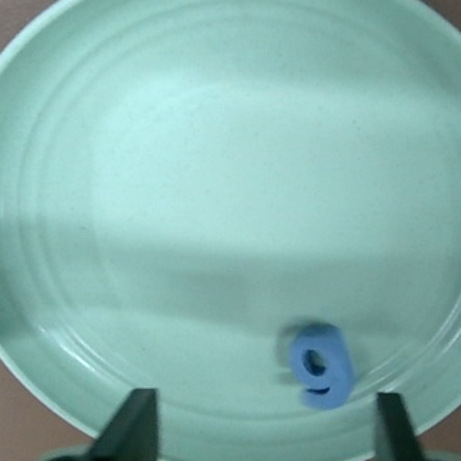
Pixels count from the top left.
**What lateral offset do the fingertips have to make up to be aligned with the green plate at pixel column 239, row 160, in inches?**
0.4 inches left.

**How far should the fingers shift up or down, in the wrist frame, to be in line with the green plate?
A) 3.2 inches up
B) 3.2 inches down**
A

